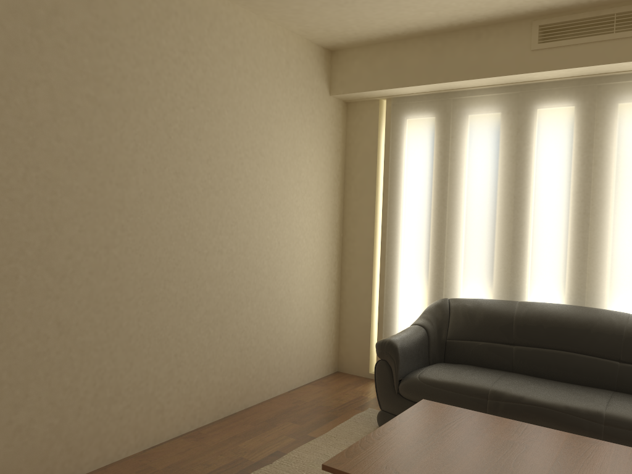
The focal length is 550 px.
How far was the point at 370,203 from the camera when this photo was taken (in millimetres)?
5098

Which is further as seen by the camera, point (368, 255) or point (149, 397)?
point (368, 255)

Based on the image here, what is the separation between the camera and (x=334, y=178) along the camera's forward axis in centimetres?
512

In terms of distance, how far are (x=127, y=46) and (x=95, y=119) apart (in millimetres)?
495

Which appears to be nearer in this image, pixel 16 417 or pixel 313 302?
pixel 16 417

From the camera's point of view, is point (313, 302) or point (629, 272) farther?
point (313, 302)

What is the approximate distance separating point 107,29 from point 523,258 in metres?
3.35

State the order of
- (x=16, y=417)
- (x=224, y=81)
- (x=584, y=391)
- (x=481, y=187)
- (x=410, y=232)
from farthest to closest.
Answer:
1. (x=410, y=232)
2. (x=481, y=187)
3. (x=224, y=81)
4. (x=584, y=391)
5. (x=16, y=417)

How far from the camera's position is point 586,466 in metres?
2.32

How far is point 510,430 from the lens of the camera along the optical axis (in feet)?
8.86

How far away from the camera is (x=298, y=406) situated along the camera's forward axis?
170 inches

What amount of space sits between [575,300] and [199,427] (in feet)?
9.53

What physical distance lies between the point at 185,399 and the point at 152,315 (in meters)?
0.68

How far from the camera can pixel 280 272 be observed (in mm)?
4508

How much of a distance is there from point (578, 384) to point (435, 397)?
3.23ft

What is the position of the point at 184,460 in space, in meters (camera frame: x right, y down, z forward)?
(-0.79, 1.35, 3.31)

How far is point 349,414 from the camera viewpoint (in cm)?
418

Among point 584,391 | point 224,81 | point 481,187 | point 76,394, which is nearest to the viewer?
point 76,394

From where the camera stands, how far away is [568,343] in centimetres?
375

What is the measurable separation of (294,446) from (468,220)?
2292 mm

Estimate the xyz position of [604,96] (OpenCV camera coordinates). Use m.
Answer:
(2.10, -1.02, 3.98)

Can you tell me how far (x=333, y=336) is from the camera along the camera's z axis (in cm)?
524

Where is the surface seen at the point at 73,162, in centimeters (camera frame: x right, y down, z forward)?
(-131, -40, 295)
